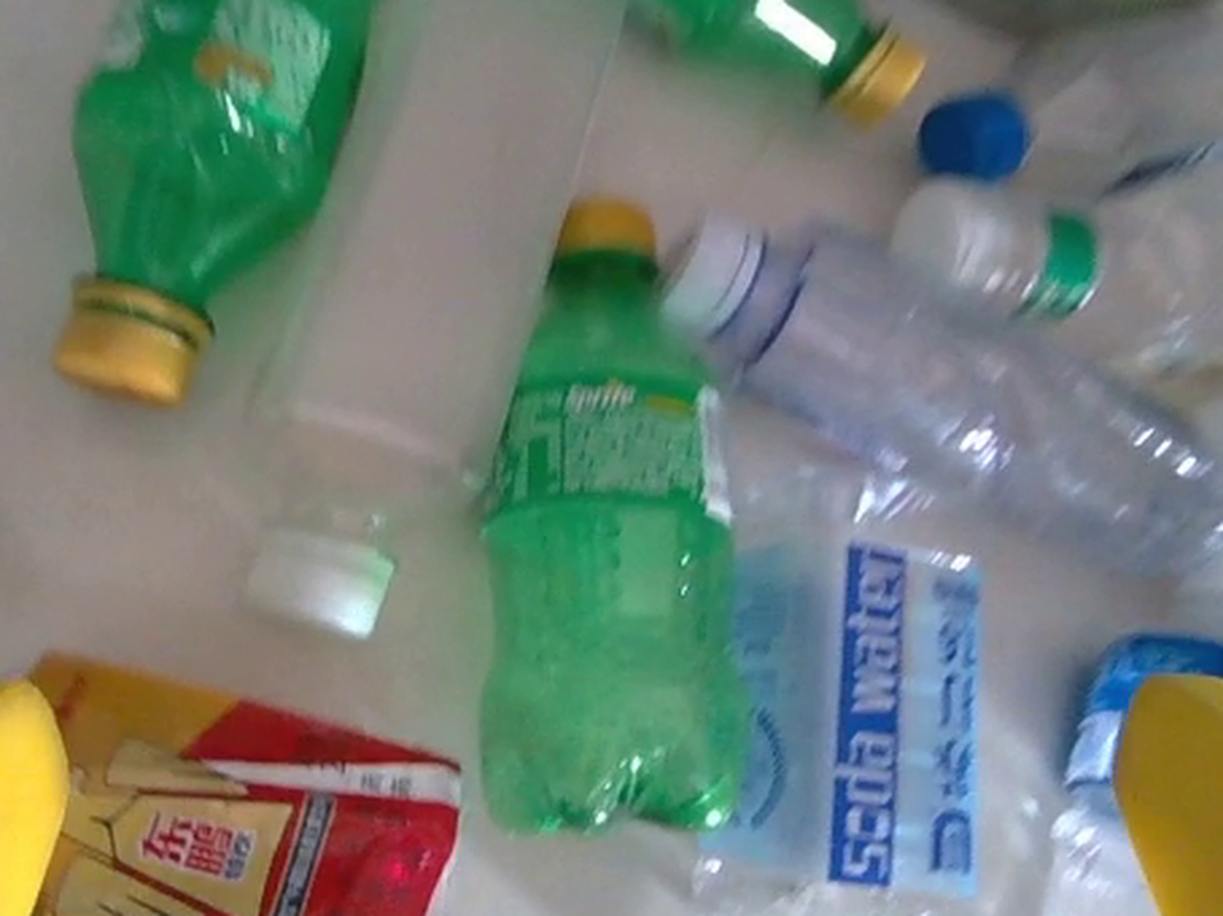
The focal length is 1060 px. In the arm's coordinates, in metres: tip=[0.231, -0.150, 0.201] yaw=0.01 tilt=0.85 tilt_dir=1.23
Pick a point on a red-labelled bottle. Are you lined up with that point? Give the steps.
Red-labelled bottle: pixel (259, 855)
Going straight down, the gripper lands at: (347, 725)
Gap right in the picture: about -0.016 m
Gap up in the picture: about -0.023 m
Picture right, in the arm's axes = (cos(yaw), sin(yaw)) = (cos(0.01), sin(0.01)) = (1.000, 0.010)
Picture up, in the arm's axes = (-sin(yaw), cos(yaw)) = (-0.010, 1.000)
Move = gap right * picture right + gap up * picture up = -0.016 * (1.000, 0.010) + (-0.023) * (-0.010, 1.000) = (-0.016, -0.023) m
New position = tip + move = (0.231, -0.150) + (-0.016, -0.023) = (0.215, -0.173) m
Distance to move = sqrt((-0.016)^2 + (-0.023)^2) = 0.028 m
Lined up (within 0.02 m)? 0.028 >= 0.02, so no
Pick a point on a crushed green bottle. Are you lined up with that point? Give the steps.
Crushed green bottle: pixel (233, 74)
Going straight down, the gripper lands at: (347, 725)
Gap right in the picture: about -0.036 m
Gap up in the picture: about 0.137 m
Picture right, in the arm's axes = (cos(yaw), sin(yaw)) = (cos(0.01), sin(0.01)) = (1.000, 0.010)
Picture up, in the arm's axes = (-sin(yaw), cos(yaw)) = (-0.010, 1.000)
Move = gap right * picture right + gap up * picture up = -0.036 * (1.000, 0.010) + 0.137 * (-0.010, 1.000) = (-0.037, 0.137) m
New position = tip + move = (0.231, -0.150) + (-0.037, 0.137) = (0.194, -0.013) m
Distance to move = sqrt((-0.037)^2 + 0.137^2) = 0.142 m
Lined up (within 0.02 m)? 0.142 >= 0.02, so no
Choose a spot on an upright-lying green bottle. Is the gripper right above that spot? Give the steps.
Upright-lying green bottle: pixel (610, 585)
Going straight down, the gripper lands at: (347, 725)
Gap right in the picture: about 0.055 m
Gap up in the picture: about 0.028 m
Picture right, in the arm's axes = (cos(yaw), sin(yaw)) = (cos(0.01), sin(0.01)) = (1.000, 0.010)
Picture up, in the arm's axes = (-sin(yaw), cos(yaw)) = (-0.010, 1.000)
Move = gap right * picture right + gap up * picture up = 0.055 * (1.000, 0.010) + 0.028 * (-0.010, 1.000) = (0.055, 0.029) m
New position = tip + move = (0.231, -0.150) + (0.055, 0.029) = (0.286, -0.121) m
Distance to move = sqrt(0.055^2 + 0.029^2) = 0.062 m
Lined up (within 0.02 m)? 0.062 >= 0.02, so no
